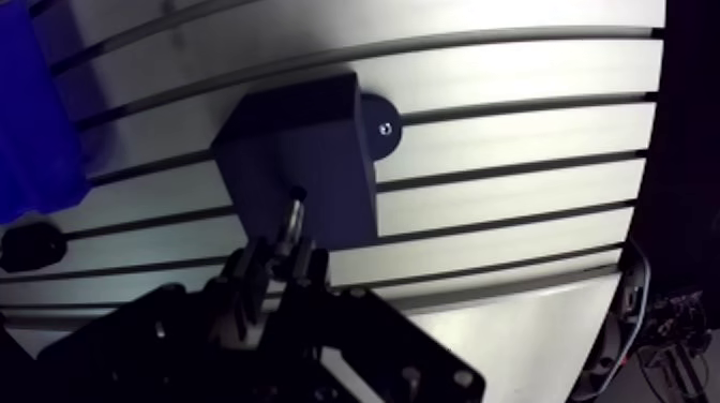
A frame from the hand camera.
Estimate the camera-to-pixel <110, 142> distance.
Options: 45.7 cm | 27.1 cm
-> 27.1 cm
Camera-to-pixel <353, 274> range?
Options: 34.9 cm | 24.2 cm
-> 34.9 cm
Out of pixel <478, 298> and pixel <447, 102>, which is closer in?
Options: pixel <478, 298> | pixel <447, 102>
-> pixel <447, 102>
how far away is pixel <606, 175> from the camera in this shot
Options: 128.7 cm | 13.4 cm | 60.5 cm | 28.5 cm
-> 28.5 cm
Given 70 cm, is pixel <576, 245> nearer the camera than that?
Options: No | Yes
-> Yes
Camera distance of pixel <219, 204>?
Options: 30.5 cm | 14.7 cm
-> 30.5 cm
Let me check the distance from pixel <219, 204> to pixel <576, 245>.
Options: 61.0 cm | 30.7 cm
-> 30.7 cm
